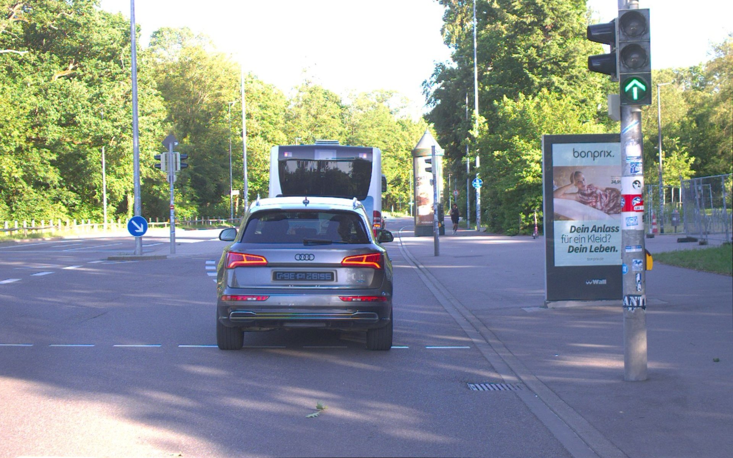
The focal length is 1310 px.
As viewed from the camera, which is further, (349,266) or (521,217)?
(521,217)

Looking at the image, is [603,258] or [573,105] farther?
[573,105]

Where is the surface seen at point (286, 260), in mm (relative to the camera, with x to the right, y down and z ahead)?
(-768, 356, 12903)

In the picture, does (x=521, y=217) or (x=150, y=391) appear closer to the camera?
(x=150, y=391)

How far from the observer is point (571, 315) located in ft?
58.0

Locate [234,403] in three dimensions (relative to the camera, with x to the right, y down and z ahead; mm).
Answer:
(-1029, 1418, 10416)

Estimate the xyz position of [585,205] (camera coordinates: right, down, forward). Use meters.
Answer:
(3.11, -0.26, 18.35)

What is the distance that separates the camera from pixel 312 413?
992cm

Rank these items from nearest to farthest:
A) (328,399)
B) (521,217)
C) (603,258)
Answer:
(328,399)
(603,258)
(521,217)

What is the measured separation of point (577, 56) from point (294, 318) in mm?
64106

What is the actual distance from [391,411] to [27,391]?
3145 mm

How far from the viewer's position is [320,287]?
12919 mm

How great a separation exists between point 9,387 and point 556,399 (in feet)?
15.2

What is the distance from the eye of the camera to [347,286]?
12.9 meters

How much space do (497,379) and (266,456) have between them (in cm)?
443

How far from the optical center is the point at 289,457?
8254mm

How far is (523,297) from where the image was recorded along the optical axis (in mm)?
20991

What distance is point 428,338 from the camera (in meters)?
15.6

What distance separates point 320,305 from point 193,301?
26.6 ft

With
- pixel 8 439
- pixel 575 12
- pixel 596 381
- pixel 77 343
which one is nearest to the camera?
pixel 8 439

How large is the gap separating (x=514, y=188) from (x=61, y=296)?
41.3 m

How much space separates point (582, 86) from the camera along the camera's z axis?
246ft

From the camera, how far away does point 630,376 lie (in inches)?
466
